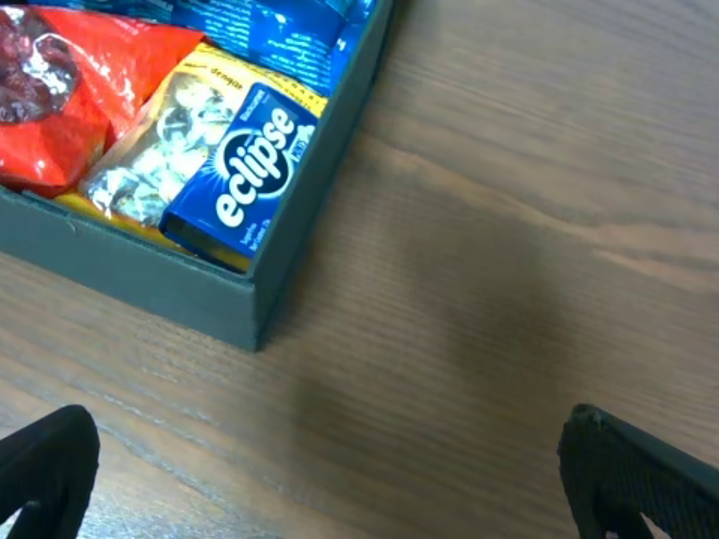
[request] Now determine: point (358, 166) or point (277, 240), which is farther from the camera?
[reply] Point (358, 166) is the farther one.
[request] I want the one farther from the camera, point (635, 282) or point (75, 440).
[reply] Point (635, 282) lies farther out.
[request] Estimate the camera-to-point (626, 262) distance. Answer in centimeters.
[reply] 27.0 cm or so.
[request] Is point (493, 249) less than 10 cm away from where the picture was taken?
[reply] No
